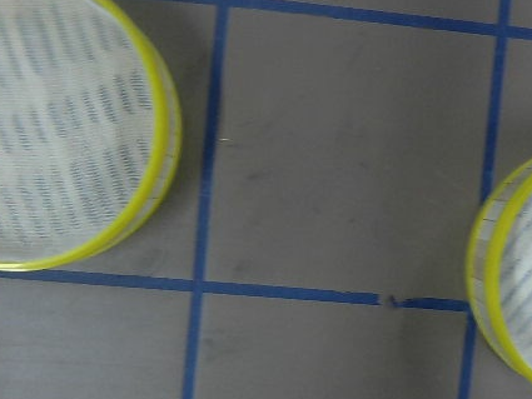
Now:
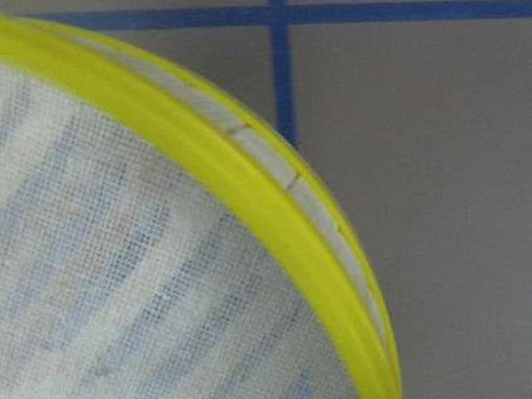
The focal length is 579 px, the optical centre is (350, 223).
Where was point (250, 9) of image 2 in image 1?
[482, 24]
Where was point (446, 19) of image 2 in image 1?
out of view
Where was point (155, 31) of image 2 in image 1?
[423, 29]
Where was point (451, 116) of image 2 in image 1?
out of view
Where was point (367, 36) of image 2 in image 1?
out of view
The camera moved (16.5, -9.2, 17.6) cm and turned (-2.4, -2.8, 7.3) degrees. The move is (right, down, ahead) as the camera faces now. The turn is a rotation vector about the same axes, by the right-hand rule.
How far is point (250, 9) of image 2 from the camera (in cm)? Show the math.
Same point in image 1: (482, 24)
Lens distortion: small
Without the rotation = (482, 24) rotated by (2.4, 2.8, -7.3) degrees = (486, -23)
Shift in x = 486 - 250 = 236 px
Pixels from centre = 486 - 350 = 136 px
Depth = (focal length * move right - pixels from centre * move ahead) / shift = (579 * 16.5 - 136 * 17.6) / 236 = (9553.5 - 2393.6) / 236 = 7159.9 / 236 = 30.3 cm
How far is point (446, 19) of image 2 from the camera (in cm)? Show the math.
Same point in image 1: out of view, so can't triangulate
Estimated depth: about 30.8 cm
